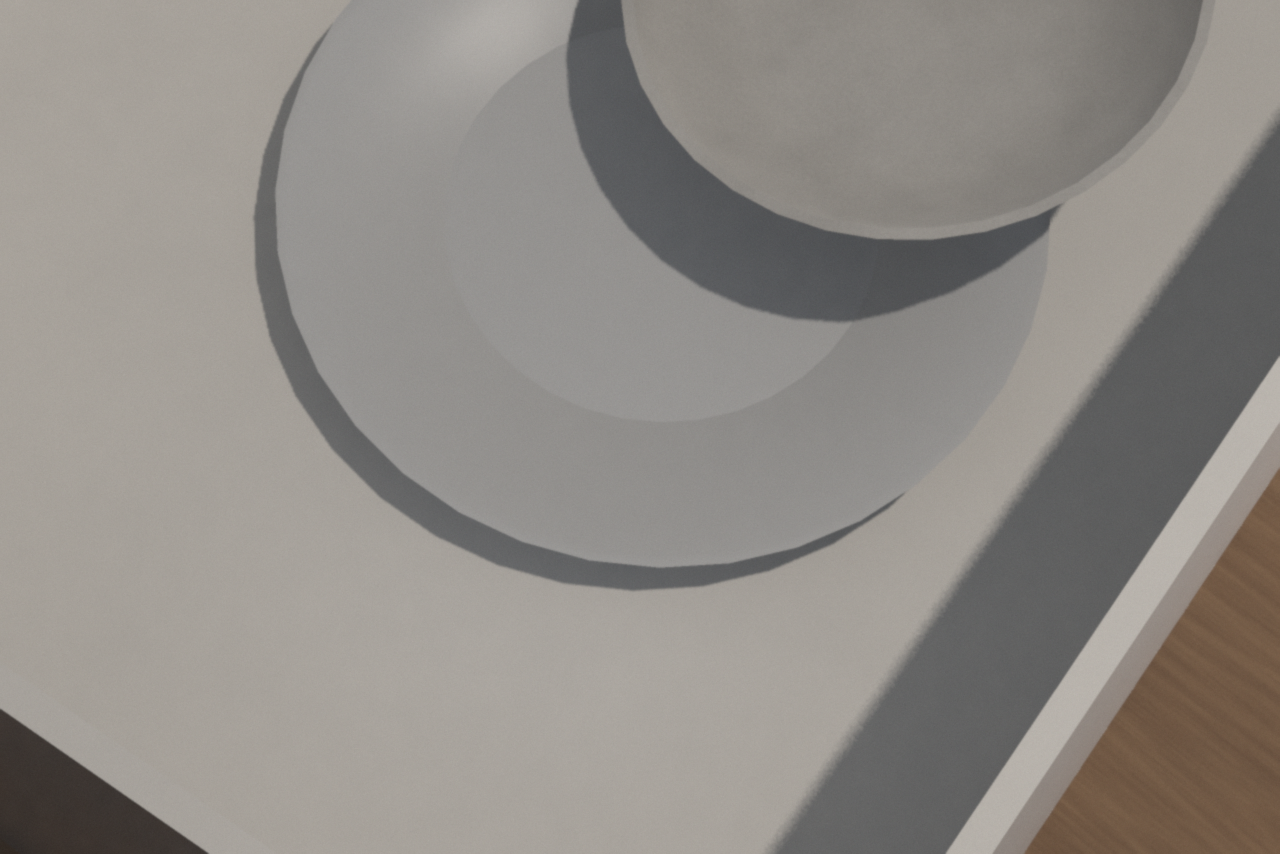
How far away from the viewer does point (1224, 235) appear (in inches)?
35.42

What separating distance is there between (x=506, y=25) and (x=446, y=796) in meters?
0.201

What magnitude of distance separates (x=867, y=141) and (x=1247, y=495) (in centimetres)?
15.0

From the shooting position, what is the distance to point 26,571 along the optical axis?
0.860 metres

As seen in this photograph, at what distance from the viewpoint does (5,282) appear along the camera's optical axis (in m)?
0.887

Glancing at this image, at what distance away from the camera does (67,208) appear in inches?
35.20

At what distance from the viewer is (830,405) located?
0.871m

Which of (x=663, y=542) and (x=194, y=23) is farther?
(x=194, y=23)

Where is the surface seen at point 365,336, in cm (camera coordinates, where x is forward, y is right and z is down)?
(87.0, -6.7, -2.2)

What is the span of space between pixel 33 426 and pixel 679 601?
16.5 centimetres

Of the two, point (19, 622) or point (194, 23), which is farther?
point (194, 23)

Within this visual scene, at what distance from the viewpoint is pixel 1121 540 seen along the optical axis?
34.24 inches

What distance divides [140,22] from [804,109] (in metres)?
0.174

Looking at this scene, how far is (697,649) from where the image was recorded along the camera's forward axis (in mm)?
857

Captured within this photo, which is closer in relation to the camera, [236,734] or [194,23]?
[236,734]

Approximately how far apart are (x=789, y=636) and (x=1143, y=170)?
0.511ft

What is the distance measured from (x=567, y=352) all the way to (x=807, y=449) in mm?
65

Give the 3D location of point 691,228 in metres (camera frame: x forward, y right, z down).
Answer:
(0.892, 0.013, -0.050)

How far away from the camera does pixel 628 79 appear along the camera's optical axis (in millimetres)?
907

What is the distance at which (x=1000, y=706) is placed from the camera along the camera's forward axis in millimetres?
854

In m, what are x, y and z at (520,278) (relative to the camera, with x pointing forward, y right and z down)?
(0.886, -0.030, -0.037)
